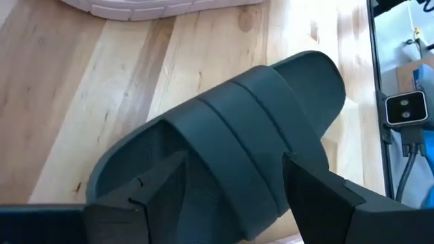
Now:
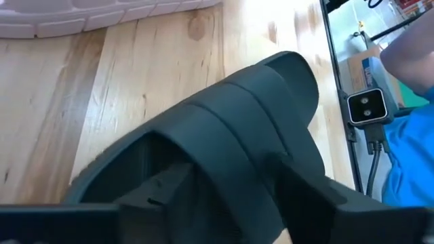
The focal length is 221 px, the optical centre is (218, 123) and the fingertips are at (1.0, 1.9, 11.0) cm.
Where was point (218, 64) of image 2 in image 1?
[261, 53]
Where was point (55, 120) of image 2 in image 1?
[137, 85]
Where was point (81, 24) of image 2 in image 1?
[160, 11]
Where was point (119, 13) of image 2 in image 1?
[187, 4]
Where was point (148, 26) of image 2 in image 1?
[207, 16]
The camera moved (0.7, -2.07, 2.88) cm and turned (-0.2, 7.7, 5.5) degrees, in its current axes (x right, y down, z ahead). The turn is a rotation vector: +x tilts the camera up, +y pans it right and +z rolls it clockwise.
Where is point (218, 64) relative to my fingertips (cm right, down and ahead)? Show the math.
Match in image 1: (261, 53)
Lens distortion: small
Without the rotation = (261, 53) rotated by (0.2, -7.7, -5.5) degrees = (224, 51)
Parallax in y = 51 - 64 = -13 px
Pixels from centre = 51 - 123 = -72 px
Depth = (focal length * move down - pixels from centre * move ahead) / parallax = (221 * (-2.07) - (-72) * 2.88) / (-13) = (-457.47 - (-207.36)) / (-13) = -250.11 / (-13) = 19.2 cm
Right of the camera = (x - centre x) * depth / focal length = (218 - 218) * 19.2 / 221 = 0.0 cm
Down from the camera = (y - centre y) * depth / focal length = (64 - 123) * 19.2 / 221 = -5.1 cm
From the fingertips = (right, down, depth) - fingertips = (0.0, -5.1, 19.2) - (1.0, 1.9, 11.0) = (-1.0, -7.0, 8.2) cm
Between the fingers? no
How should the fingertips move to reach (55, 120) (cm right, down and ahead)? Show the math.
Match in image 1: (137, 85)
Lens distortion: small
Without the rotation = (137, 85) rotated by (0.2, -7.7, -5.5) degrees = (98, 92)
Parallax in x = 98 - 55 = 43 px
Pixels from centre = 98 - 218 = -120 px
Depth = (focal length * move right - pixels from centre * move ahead) / parallax = (221 * 0.7 - (-120) * 2.88) / 43 = (154.7 - (-345.6)) / 43 = 500.3 / 43 = 11.6 cm
Right of the camera = (x - centre x) * depth / focal length = (55 - 218) * 11.6 / 221 = -8.6 cm
Down from the camera = (y - centre y) * depth / focal length = (120 - 123) * 11.6 / 221 = -0.2 cm
From the fingertips = (right, down, depth) - fingertips = (-8.6, -0.2, 11.6) - (1.0, 1.9, 11.0) = (-9.6, -2.1, 0.6) cm
Between the fingers? no
